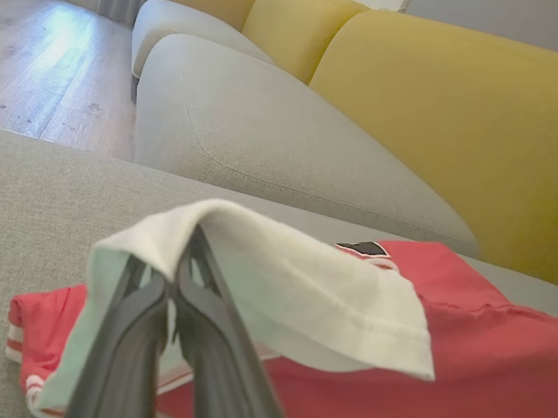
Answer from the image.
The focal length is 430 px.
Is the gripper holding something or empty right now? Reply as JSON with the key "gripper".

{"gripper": "holding something"}

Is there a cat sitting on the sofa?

No, there's no cat.

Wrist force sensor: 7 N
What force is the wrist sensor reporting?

7 N

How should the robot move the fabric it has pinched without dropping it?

Keep a steady grip on the pinched fold and lift it slowly so the fabric doesn't slip or snag.

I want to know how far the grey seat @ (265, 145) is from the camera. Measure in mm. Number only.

676

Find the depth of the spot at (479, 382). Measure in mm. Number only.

238

